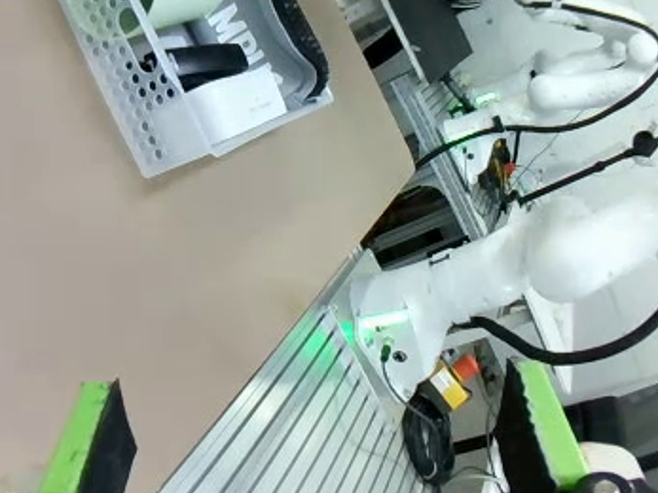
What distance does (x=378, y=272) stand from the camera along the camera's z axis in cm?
113.9

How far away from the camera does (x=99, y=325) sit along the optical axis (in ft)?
1.440

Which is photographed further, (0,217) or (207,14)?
(207,14)

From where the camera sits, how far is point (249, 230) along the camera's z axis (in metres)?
0.642

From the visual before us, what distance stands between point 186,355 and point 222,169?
202 millimetres

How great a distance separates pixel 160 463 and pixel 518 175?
2.754 m

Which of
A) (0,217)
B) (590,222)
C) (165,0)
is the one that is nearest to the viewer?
(0,217)

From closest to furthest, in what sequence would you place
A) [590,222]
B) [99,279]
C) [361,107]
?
[99,279] < [590,222] < [361,107]

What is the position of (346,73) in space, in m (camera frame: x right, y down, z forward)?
(0.029, -0.265, 1.034)

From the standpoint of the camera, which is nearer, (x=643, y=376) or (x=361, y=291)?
(x=361, y=291)

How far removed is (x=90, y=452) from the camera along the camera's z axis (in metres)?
0.127

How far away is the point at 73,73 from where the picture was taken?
0.492 meters

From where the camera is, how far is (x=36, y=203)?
0.423 metres

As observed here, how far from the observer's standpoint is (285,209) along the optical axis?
72.0 cm

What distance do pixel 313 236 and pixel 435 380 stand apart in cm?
48.9

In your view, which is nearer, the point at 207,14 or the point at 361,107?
the point at 207,14

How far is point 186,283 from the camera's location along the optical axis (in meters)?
0.536

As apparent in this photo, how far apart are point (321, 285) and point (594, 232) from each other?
1.219 feet

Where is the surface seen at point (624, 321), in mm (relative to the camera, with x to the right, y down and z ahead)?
(1468, 391, 3195)

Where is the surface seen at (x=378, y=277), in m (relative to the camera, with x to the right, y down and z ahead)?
(0.078, 0.050, 1.086)

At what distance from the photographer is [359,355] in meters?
1.032

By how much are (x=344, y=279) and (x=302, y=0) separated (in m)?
0.430

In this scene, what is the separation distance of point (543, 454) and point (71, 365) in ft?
1.148
